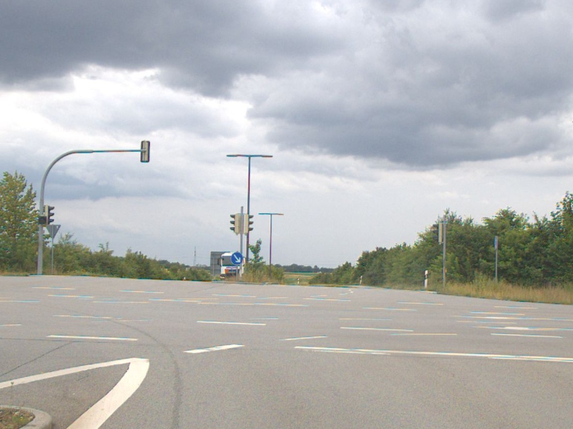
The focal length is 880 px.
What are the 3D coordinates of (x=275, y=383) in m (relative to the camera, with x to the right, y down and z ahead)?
(-0.12, 1.86, 10.10)

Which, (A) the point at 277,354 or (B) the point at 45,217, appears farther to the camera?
(B) the point at 45,217

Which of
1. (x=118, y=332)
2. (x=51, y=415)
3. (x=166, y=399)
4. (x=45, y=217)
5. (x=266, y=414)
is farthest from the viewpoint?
(x=45, y=217)

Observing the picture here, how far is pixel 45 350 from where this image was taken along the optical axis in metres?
12.5

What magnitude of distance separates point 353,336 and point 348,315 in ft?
16.0

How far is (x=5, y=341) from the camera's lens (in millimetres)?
13379

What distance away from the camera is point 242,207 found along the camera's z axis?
144 feet

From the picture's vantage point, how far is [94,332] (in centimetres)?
1530

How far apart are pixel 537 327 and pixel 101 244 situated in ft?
166

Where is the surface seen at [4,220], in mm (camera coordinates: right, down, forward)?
(-15767, 346, 49864)

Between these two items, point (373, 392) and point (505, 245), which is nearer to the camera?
point (373, 392)

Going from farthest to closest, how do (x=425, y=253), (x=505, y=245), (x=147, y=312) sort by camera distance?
1. (x=425, y=253)
2. (x=505, y=245)
3. (x=147, y=312)

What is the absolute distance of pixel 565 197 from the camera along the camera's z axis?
1860 inches

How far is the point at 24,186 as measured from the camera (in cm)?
4984

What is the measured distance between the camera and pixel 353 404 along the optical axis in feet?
29.4

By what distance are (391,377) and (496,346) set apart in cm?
469

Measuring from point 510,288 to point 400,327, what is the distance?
22118 mm

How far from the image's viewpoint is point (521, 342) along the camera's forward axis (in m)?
15.7

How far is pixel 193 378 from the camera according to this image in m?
10.4

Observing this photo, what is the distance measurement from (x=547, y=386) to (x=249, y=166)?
3930cm

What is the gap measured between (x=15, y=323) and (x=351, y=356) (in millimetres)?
6779

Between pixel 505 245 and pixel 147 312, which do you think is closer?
pixel 147 312

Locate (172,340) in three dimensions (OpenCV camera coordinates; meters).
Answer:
(-1.85, 1.95, 14.27)
